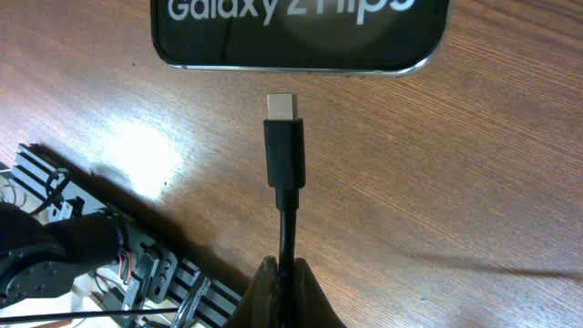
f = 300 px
the surface at (332, 14) camera depth ... 6.3 centimetres
the surface at (142, 134) z distance from camera ... 36.0 centimetres
camera-to-surface at (413, 281) distance ... 26.9 centimetres
the surface at (200, 164) observed depth ... 33.6 centimetres
the surface at (48, 262) depth estimate ... 24.7 centimetres
the surface at (48, 262) ↔ the surface at (424, 202) distance ... 32.7 centimetres
